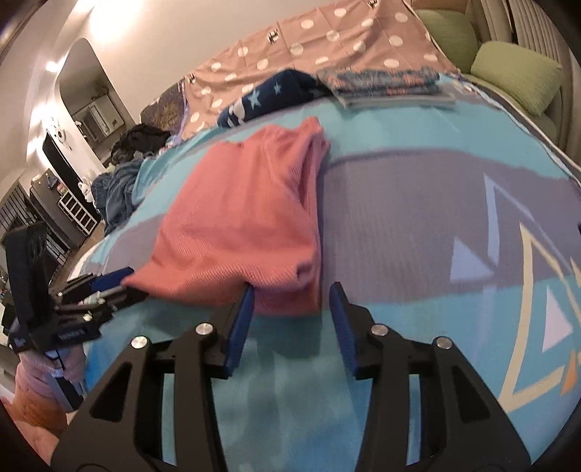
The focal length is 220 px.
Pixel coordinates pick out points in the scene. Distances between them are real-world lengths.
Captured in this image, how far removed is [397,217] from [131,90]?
7.213ft

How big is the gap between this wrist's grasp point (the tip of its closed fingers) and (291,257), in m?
0.021

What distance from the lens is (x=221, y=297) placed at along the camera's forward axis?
128 millimetres

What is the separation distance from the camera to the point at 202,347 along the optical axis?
66mm

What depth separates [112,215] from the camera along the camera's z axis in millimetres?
838

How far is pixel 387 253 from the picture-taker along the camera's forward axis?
13.5 centimetres

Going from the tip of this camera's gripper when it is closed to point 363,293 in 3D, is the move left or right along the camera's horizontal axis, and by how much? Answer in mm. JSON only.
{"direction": "right", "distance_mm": 42}

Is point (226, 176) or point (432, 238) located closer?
point (432, 238)

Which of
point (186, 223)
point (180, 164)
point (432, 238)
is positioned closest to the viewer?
point (432, 238)

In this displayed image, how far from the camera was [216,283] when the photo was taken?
126 mm

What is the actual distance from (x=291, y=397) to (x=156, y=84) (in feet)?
6.431

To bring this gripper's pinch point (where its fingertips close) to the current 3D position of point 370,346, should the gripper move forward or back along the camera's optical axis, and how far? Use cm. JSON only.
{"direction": "back", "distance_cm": 5.9}

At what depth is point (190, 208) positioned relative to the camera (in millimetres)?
216

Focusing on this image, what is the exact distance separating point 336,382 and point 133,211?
1123 mm

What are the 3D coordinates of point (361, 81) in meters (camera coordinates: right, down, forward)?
(0.120, -0.252, 0.303)

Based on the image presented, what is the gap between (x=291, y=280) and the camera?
11.6cm

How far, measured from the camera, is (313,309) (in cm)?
12.6

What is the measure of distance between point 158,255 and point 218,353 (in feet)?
0.557

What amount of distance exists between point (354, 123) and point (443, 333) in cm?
28.4

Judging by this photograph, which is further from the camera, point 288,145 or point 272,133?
point 272,133

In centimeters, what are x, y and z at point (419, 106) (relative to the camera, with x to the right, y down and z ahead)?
(21.7, -21.0, 28.9)

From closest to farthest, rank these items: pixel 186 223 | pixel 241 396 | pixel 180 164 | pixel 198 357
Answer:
pixel 198 357, pixel 241 396, pixel 186 223, pixel 180 164

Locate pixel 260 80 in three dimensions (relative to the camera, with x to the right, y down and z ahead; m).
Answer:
(-0.153, -0.759, 0.938)

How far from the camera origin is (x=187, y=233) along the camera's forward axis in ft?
0.635

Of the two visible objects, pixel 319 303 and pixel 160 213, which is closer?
pixel 319 303

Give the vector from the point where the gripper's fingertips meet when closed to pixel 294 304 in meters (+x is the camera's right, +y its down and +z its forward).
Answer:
(0.001, 0.008, -0.002)

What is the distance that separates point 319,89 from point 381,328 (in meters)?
0.553
